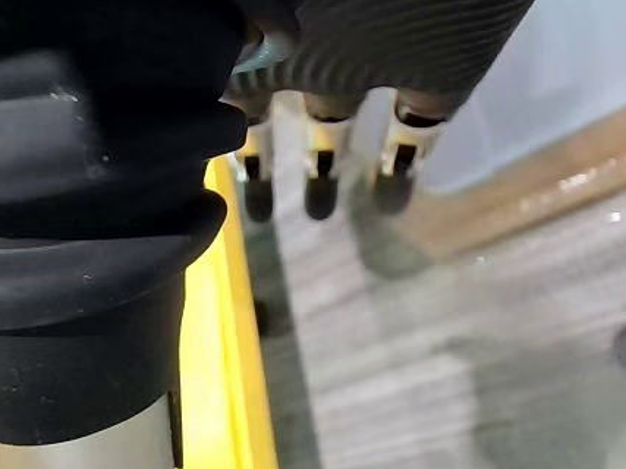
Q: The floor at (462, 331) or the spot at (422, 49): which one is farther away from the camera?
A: the floor at (462, 331)
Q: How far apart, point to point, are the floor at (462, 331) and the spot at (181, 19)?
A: 61.2 centimeters
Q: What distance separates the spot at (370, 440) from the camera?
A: 62.2 centimeters
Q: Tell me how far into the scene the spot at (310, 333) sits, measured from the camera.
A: 71.2 centimeters
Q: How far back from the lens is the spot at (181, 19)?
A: 5.0 centimeters
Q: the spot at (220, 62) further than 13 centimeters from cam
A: nope
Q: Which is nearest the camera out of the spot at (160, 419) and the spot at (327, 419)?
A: the spot at (160, 419)
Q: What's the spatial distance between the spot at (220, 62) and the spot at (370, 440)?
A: 65.1 centimeters
